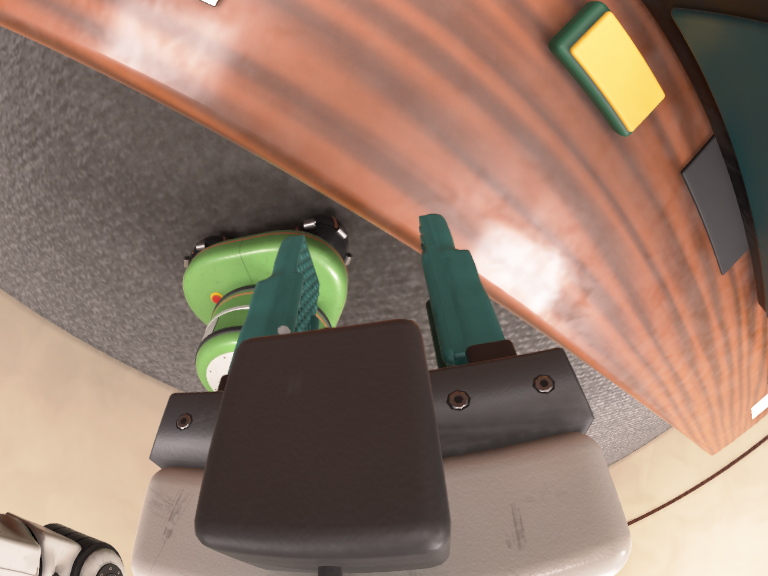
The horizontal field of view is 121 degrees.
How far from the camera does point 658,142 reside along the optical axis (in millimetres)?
294

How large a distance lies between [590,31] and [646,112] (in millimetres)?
95

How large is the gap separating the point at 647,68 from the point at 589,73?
0.065 m

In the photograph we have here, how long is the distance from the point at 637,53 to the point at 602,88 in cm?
5.2

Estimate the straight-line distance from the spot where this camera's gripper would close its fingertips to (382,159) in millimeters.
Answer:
185

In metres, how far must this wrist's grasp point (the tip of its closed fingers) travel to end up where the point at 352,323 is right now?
1.361

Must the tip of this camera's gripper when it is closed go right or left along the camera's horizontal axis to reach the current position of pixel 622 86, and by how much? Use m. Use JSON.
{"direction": "right", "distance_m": 0.213}

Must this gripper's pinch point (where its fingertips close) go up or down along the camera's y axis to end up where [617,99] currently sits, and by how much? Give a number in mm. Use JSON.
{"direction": "up", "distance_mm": 148}

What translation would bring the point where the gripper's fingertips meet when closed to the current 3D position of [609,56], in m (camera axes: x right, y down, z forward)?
(0.194, -0.175, 0.060)

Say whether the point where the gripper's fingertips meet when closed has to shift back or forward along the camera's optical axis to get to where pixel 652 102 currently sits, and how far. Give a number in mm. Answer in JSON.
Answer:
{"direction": "forward", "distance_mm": 81}

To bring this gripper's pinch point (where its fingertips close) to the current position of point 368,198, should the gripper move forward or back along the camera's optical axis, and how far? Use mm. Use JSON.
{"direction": "forward", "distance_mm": 180}

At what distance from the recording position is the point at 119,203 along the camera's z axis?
3.543ft

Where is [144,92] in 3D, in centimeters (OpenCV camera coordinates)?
(-22.7, -18.5, 25.7)

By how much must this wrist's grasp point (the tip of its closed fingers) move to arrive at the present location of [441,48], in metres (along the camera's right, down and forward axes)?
(0.055, -0.180, 0.093)

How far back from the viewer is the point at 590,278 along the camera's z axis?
1.350ft

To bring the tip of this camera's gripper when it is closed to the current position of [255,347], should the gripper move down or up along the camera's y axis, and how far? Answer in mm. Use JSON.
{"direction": "down", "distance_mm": 25}

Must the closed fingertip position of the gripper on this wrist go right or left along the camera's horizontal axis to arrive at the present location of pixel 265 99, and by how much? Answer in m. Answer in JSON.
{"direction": "left", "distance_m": 0.093}

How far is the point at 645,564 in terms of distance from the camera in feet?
6.967

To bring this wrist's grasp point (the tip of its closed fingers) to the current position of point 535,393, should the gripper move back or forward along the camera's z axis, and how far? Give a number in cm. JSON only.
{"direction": "back", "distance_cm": 9.2}

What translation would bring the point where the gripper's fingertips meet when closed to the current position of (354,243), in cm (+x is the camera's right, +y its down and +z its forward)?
(-9.5, -13.9, 110.0)
